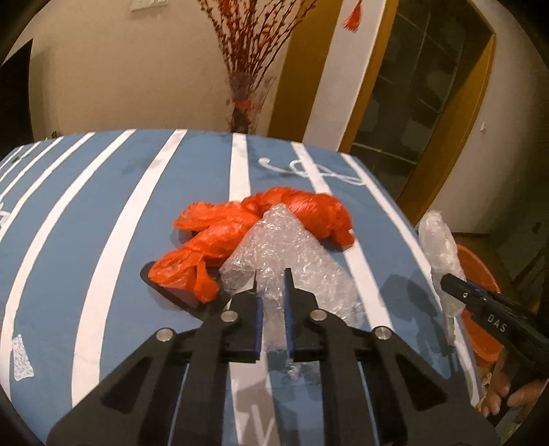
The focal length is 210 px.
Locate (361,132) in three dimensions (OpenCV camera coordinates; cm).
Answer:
(59.1, -61.7, 123.3)

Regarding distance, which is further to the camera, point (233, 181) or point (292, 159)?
point (292, 159)

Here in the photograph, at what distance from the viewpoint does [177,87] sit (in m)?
0.670

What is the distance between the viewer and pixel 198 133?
1.331 feet

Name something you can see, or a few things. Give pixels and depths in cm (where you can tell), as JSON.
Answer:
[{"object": "basket", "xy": [480, 274]}, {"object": "crumpled orange plastic bag", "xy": [240, 223], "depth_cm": 18.9}, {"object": "blue striped table", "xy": [102, 205], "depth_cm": 20.4}]

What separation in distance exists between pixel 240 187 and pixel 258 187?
2.7cm

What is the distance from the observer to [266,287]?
0.125 meters

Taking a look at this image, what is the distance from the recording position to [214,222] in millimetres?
195

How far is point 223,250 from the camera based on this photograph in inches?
6.84

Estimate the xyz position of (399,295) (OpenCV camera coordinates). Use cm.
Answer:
(15.0, 8.4, 20.8)

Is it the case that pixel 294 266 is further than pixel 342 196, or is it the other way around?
pixel 342 196

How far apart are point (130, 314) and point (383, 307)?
243 millimetres

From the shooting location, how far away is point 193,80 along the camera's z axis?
665 millimetres

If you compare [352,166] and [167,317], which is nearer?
[167,317]

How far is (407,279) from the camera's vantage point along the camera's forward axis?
23.0 centimetres

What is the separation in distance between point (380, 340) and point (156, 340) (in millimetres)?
81

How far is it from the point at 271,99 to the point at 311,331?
0.898m

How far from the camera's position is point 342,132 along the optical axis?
0.917 meters
